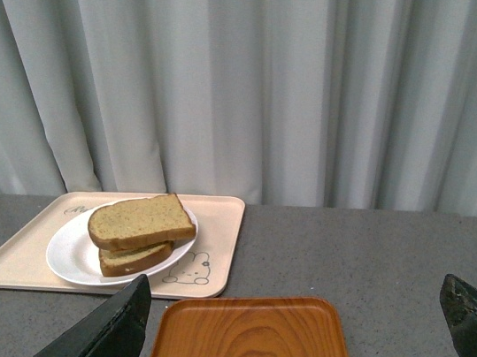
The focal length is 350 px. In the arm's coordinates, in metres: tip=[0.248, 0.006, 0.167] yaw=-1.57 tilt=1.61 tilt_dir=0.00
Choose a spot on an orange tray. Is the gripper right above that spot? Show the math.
Orange tray: pixel (228, 354)
Spot straight below the gripper: below the image
Gap right in the image ≈ -0.052 m
Gap up in the image ≈ 0.195 m
Image right, in the arm's axes = (cos(yaw), sin(yaw)) = (cos(-1.57), sin(-1.57)) = (0.001, -1.000)
Image up, in the arm's axes = (-sin(yaw), cos(yaw)) = (1.000, 0.001)
Move = gap right * image right + gap up * image up = -0.052 * (0.001, -1.000) + 0.195 * (1.000, 0.001) = (0.195, 0.052) m
New position = tip + move = (0.248, 0.006) + (0.195, 0.052) = (0.443, 0.058) m
Distance to move = sqrt(0.195^2 + 0.052^2) = 0.202 m
Lined up (within 0.02 m)? 0.202 >= 0.02, so no
